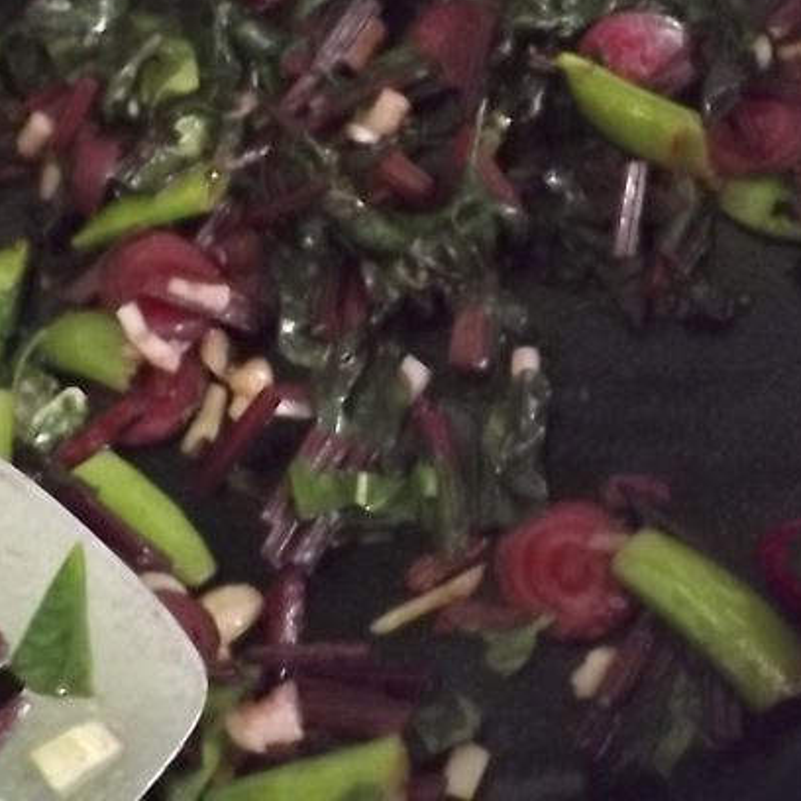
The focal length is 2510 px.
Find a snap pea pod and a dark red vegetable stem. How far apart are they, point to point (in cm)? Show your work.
Snap pea pod: pixel (721, 621), depth: about 49.5 cm
Dark red vegetable stem: pixel (103, 525), depth: about 52.8 cm
Difference in the image plane: about 12.7 cm
Depth difference = 52.8 - 49.5 = 3.3 cm
Total distance = sqrt(difference in the image plane^2 + depth difference^2) = sqrt(12.7^2 + 3.3^2) = 13.1 cm
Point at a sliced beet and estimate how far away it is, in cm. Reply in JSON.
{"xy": [566, 570], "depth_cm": 51.2}
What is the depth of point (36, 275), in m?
0.566
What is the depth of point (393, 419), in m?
0.532
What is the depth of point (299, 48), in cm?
57.6
